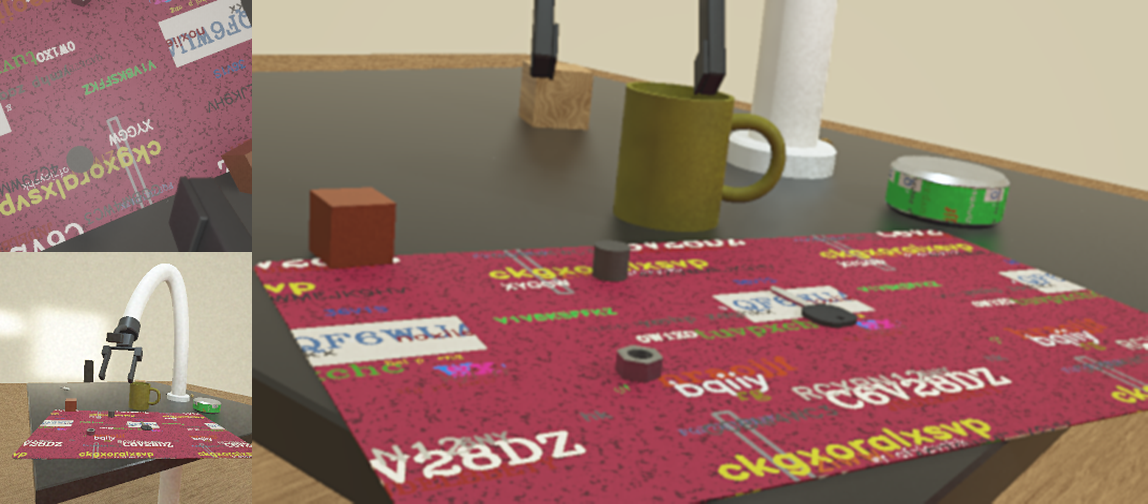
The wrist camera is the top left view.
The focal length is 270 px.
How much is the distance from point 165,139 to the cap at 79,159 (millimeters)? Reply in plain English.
The distance of point 165,139 from the cap at 79,159 is about 66mm.
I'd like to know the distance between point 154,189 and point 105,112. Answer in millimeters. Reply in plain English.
As the crow flies, point 154,189 to point 105,112 is 67mm.
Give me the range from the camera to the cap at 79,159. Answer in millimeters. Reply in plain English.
Along the camera's viewing axis, the cap at 79,159 is 173mm out.
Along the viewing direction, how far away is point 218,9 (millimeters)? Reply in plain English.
Point 218,9 has a depth from the camera of 220mm.
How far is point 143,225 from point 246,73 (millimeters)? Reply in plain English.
The segment joining point 143,225 and point 246,73 has a length of 139mm.
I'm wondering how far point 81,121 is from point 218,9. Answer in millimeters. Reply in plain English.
The estimated distance from point 81,121 to point 218,9 is 136mm.
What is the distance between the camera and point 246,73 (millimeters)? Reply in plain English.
Point 246,73 is at a depth of 217mm.
